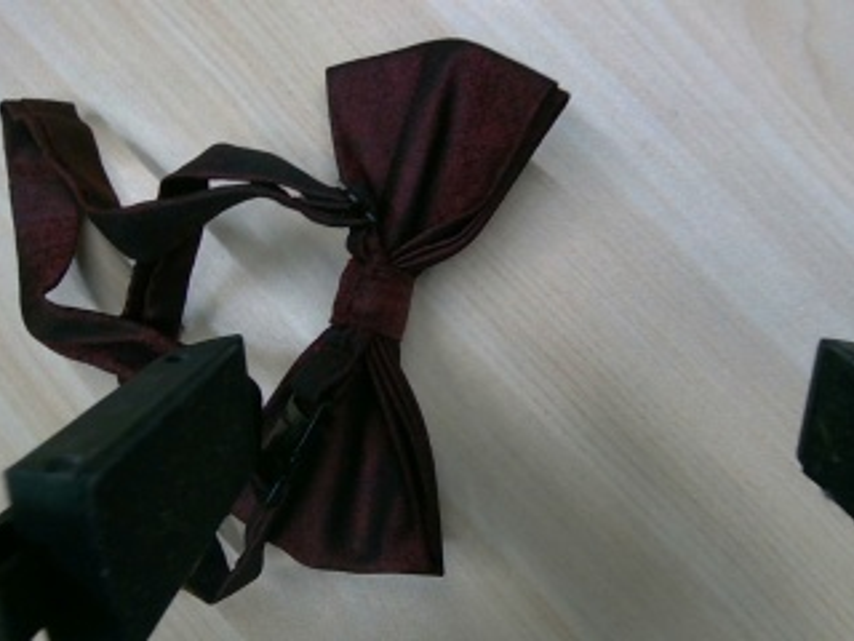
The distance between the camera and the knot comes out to 0.128 m.
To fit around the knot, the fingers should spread 0.016 m.
